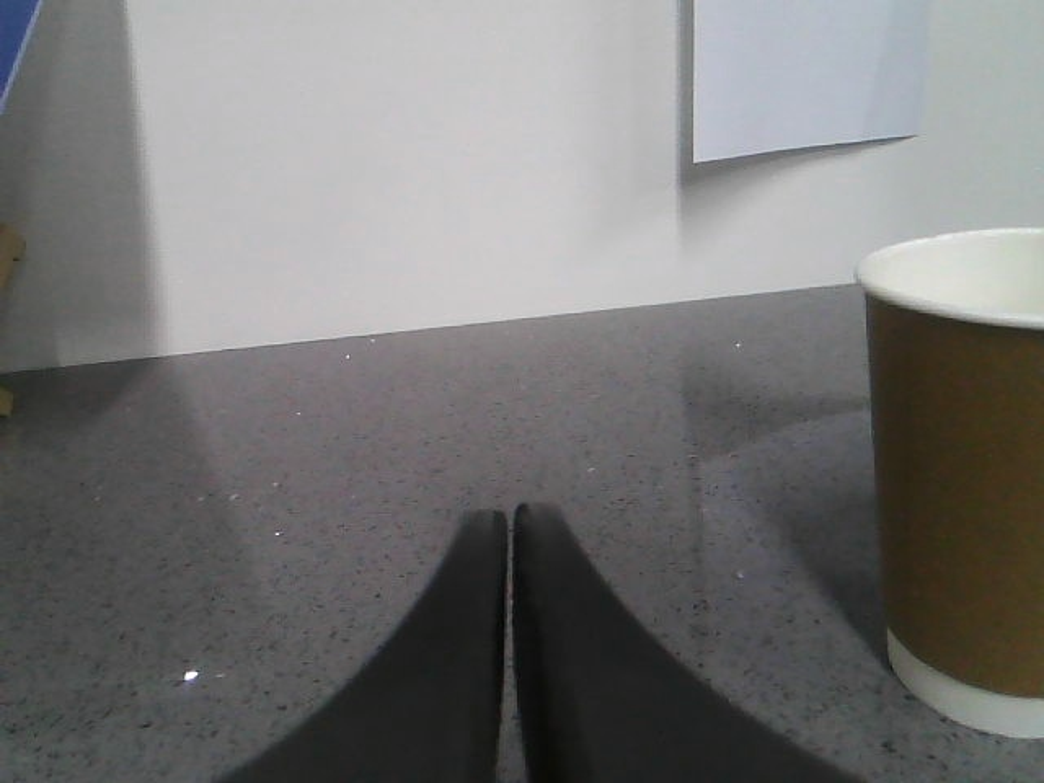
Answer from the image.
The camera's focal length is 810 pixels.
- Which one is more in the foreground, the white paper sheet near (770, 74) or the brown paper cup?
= brown paper cup
